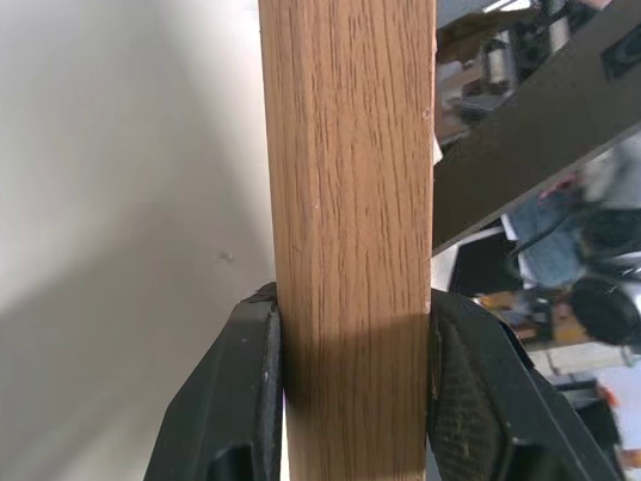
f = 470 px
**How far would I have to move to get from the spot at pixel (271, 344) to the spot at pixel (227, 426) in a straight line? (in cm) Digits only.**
1.7

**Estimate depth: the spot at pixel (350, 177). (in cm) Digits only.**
7.5

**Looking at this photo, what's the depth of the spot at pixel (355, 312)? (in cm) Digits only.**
7.7

